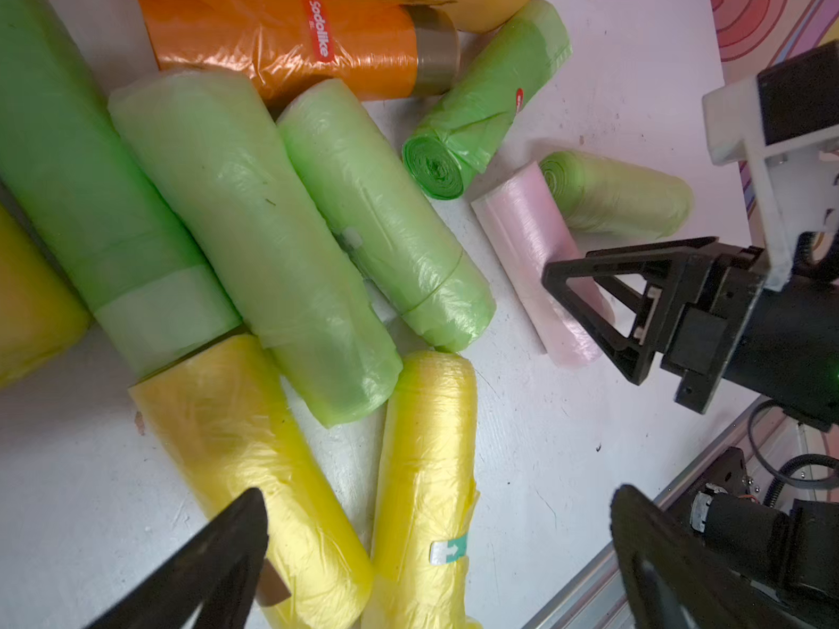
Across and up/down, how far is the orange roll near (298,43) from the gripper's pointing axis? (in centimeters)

6.1 cm to the left; 11.5 cm up.

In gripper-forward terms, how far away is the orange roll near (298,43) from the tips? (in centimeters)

About 13.0 cm.

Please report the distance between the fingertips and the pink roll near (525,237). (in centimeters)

About 16.5 cm.

